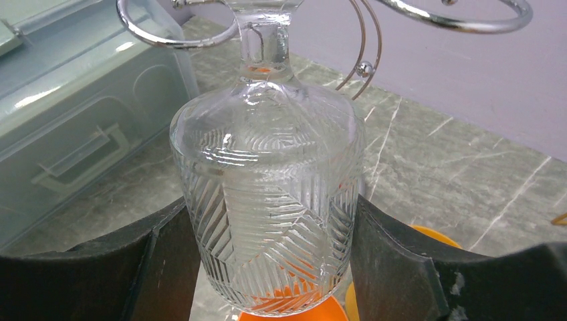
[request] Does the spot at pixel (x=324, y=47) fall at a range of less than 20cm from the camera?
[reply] no
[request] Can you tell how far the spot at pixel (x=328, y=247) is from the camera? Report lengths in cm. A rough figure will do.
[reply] 10cm
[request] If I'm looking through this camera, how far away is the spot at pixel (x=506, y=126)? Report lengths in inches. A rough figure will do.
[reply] 18in
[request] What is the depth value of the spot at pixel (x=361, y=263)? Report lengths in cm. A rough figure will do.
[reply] 12cm
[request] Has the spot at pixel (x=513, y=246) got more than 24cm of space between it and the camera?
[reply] yes
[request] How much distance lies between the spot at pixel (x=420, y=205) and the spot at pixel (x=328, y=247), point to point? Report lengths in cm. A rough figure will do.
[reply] 36cm
